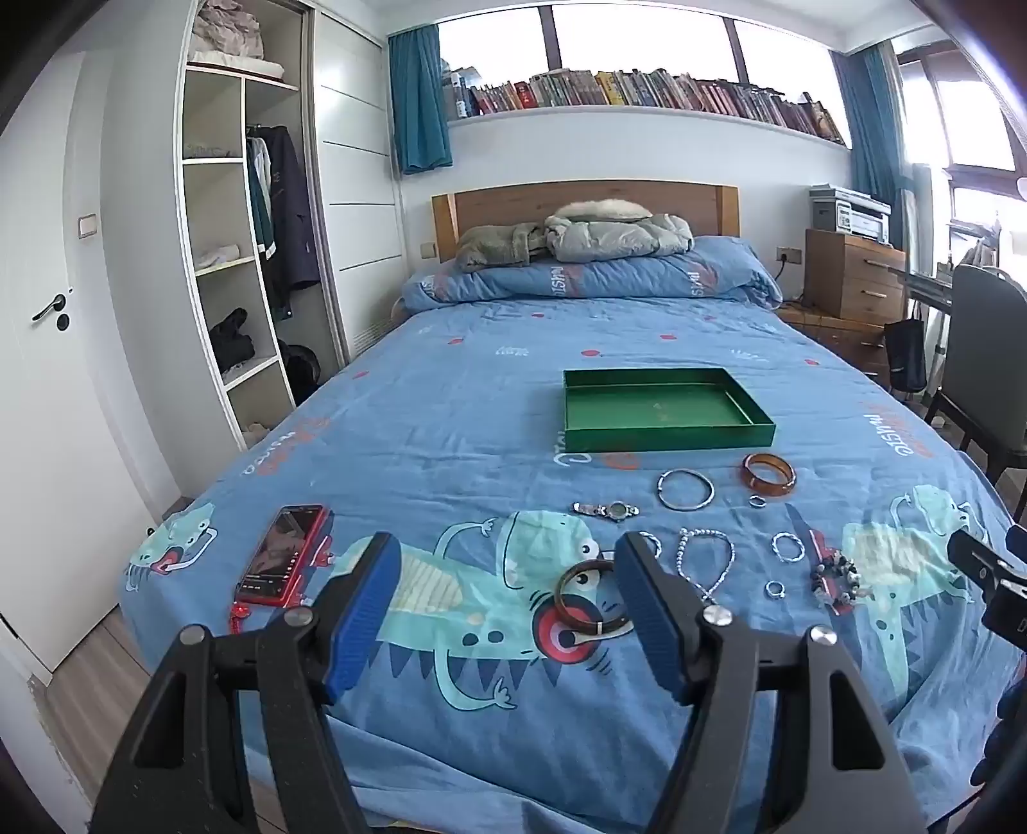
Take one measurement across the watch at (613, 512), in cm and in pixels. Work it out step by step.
Actual span ≈ 7.1 cm
Opposite edges: (574, 512), (639, 512)
Span in pixels = 639 − 574 = 65 px
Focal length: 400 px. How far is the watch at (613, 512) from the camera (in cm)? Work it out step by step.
Distance from the camera = focal length × actual span ÷ span in pixels = 400 × 7.1 ÷ 65 = 43.7 cm
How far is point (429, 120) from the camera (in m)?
1.527
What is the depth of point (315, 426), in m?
0.692
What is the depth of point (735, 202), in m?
1.468
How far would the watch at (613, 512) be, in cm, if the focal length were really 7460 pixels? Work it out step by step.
Distance from the camera = focal length × actual span ÷ span in pixels = 7460 × 7.1 ÷ 65 = 814.9 cm
